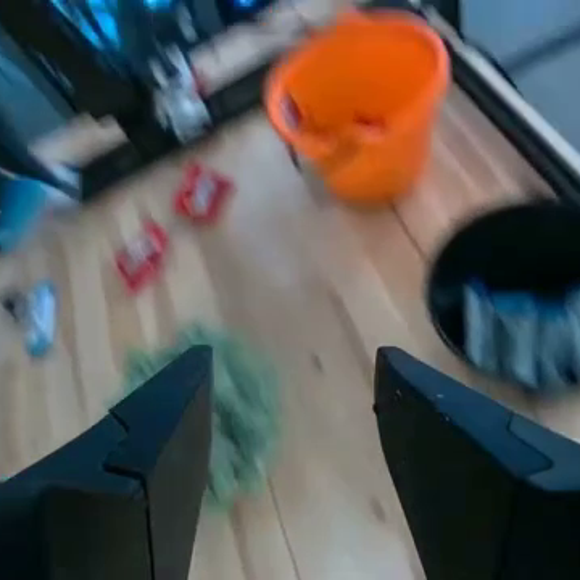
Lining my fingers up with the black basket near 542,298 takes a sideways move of 23.2 centimetres right.
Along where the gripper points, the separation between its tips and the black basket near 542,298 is 31.7 centimetres.
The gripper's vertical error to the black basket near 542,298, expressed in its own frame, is 11.0 centimetres down.
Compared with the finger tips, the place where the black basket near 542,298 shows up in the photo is higher.
